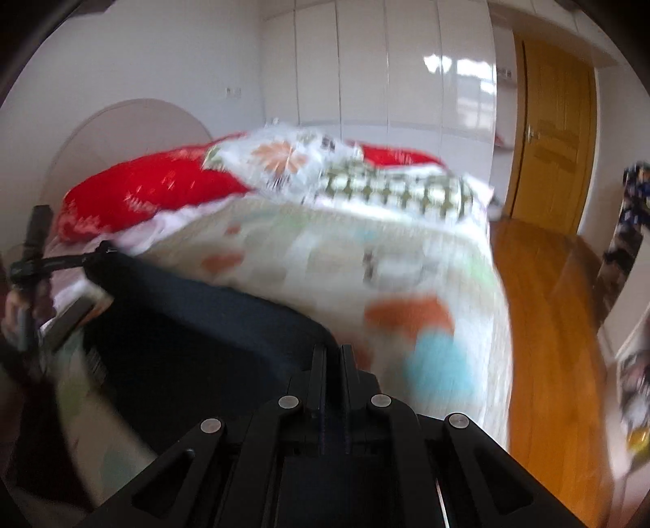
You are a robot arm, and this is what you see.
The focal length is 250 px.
(1) Quick sanity check: point (453,285) more than 20 centimetres out from the camera? True or false?
Solution: true
(2) For this image, is point (293,122) less than 440 centimetres away from the camera? True or false?
Solution: true
(3) From point (340,324), how far is point (453,285), in centimetres? Tell me briefly.
Solution: Roughly 19.6 centimetres.
(4) Depth reading at point (324,251), in centimetres? Tell me briefly.
Solution: Maybe 46.7 centimetres.
